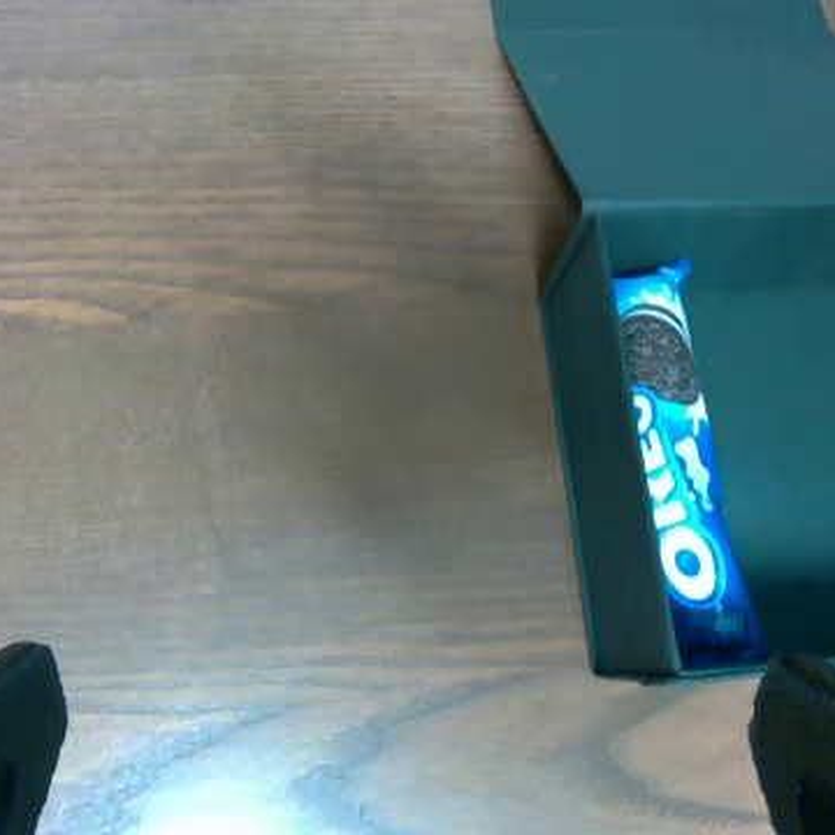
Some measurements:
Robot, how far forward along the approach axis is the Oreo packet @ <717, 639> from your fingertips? about 15.7 cm
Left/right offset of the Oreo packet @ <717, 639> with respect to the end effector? 12.5 cm to the right
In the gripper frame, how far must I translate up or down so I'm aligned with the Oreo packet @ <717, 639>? 13.6 cm down
